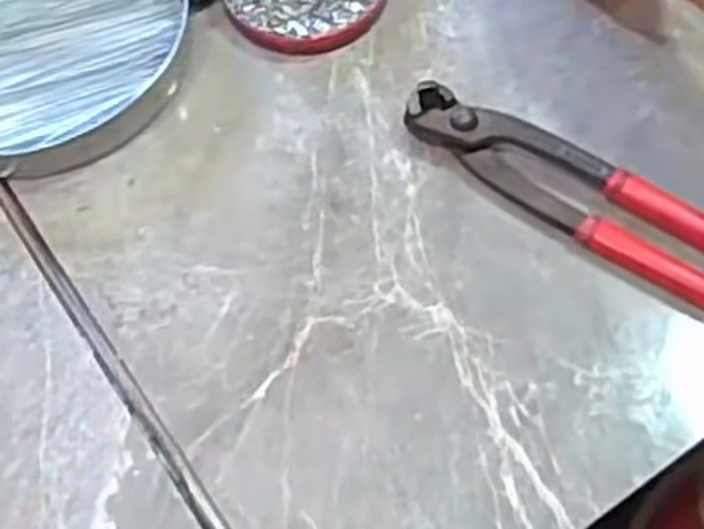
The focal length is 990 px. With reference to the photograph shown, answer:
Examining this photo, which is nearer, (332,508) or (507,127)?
(332,508)

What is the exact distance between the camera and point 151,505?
382 millimetres

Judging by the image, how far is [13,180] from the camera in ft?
1.446

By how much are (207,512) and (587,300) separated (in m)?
0.176

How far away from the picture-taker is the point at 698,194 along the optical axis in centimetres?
43.5

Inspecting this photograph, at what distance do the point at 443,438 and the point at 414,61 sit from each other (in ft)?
0.576

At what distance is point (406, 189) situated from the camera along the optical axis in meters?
0.436

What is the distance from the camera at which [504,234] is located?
42.7 centimetres

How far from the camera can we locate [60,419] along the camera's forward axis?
15.62 inches

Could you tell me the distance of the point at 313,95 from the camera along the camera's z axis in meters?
0.456

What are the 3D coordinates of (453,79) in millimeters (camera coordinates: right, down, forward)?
(45, -84, 456)

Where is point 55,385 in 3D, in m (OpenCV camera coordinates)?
(-0.122, 0.050, 0.402)

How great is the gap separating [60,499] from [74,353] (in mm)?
60

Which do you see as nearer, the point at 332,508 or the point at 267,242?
the point at 332,508

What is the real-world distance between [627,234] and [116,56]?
0.790ft

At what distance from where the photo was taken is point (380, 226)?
1.409 ft

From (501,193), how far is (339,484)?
0.469 feet

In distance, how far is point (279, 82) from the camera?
0.459 meters

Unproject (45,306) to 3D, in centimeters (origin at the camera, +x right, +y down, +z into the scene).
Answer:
(-13.1, 1.8, 41.6)

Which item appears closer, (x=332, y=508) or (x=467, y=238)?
(x=332, y=508)

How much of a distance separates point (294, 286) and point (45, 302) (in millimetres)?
107
